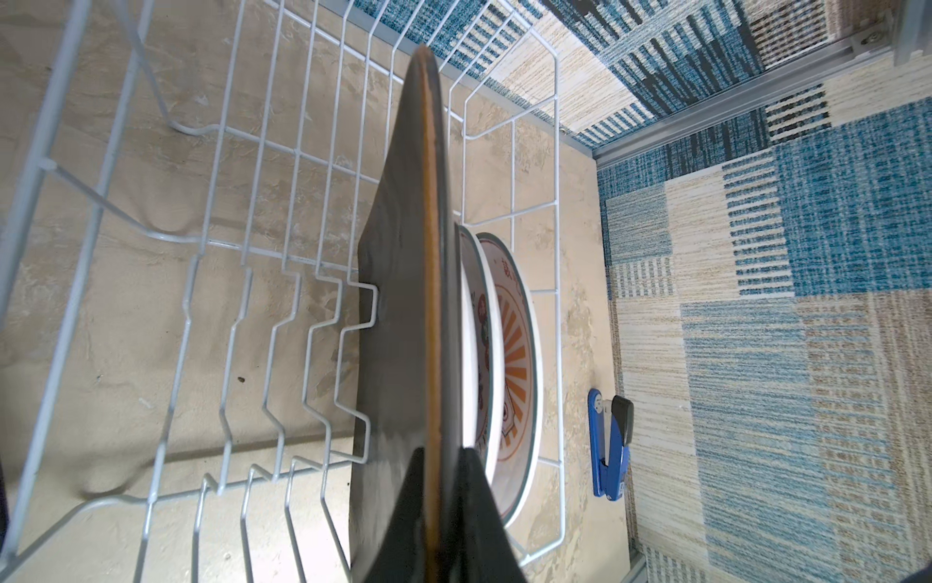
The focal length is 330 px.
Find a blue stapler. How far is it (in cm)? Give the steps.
Location: (609, 466)
Edge pixels: (590, 444), (628, 444)
Size in pixels = 628 - 590 = 38 px
Actual size ~ 5.7 cm
Depth = focal length * actual size / size in pixels = 330 * 5.7 / 38 = 49.5 cm
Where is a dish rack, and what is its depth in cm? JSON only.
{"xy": [260, 476], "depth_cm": 24.1}
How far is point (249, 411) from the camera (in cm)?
24.1
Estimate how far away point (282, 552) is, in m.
0.24
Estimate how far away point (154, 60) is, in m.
0.23
